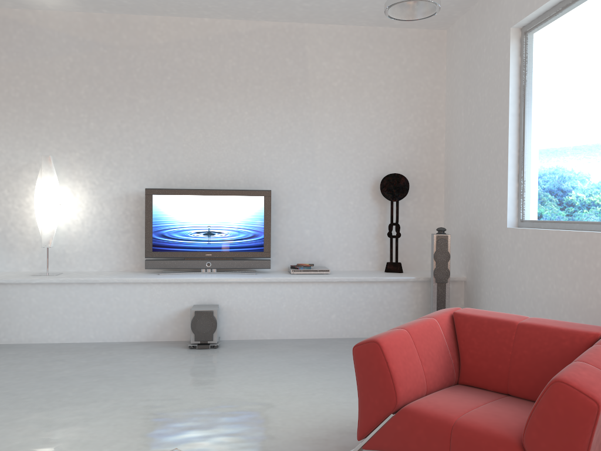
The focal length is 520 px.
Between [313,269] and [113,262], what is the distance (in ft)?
7.31

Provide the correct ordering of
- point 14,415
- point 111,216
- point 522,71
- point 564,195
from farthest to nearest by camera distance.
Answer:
point 111,216 → point 522,71 → point 564,195 → point 14,415

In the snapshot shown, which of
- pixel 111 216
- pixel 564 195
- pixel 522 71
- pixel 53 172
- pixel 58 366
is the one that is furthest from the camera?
pixel 111 216

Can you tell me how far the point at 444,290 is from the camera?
5.26 meters

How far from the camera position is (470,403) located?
2.53m

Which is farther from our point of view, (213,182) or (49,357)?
(213,182)

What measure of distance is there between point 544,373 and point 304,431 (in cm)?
139

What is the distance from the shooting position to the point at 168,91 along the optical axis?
5.83 metres

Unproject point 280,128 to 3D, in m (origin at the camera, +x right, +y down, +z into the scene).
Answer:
(-0.23, -1.12, 5.98)

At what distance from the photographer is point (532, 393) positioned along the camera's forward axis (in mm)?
2650

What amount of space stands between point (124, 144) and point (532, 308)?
14.6 feet

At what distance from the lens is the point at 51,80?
5694 mm

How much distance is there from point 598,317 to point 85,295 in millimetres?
4490

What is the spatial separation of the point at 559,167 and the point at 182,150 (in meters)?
3.83

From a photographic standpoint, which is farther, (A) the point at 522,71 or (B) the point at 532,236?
(A) the point at 522,71

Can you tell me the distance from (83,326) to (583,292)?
4.48 meters

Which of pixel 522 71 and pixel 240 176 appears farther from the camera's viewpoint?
pixel 240 176

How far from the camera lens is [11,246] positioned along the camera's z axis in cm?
569

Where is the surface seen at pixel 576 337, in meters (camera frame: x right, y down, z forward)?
(1.38, 0.56, 2.60)

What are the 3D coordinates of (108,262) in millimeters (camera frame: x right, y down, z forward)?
(-2137, 409, 5805)

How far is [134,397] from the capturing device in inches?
145

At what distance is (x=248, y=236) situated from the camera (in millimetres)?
5728

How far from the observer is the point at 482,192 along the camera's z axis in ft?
17.1
